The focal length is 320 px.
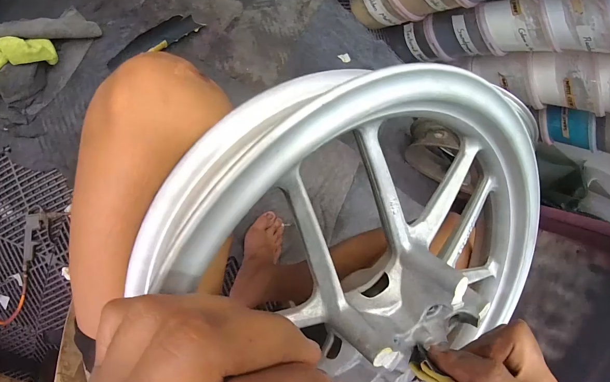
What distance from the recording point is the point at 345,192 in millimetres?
805

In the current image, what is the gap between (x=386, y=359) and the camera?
15.5 cm

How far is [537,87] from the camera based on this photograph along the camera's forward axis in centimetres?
62.1

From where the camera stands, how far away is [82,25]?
449 millimetres

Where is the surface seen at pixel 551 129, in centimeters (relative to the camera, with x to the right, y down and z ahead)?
(73.9, -21.2, 73.0)

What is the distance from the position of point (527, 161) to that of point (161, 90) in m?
0.27

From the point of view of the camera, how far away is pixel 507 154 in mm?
217

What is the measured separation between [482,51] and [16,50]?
3.216 feet

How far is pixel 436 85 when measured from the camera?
14.4 centimetres

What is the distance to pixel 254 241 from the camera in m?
0.69

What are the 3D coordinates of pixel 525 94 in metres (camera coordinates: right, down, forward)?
(0.579, -0.270, 0.663)

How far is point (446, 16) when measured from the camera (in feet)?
2.20

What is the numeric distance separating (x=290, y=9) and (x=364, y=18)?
21.9 centimetres

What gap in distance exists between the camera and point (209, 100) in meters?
0.18

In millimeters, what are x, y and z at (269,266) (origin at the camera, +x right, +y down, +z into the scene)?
(-79, 170, 704)

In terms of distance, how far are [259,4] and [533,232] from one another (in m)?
0.70
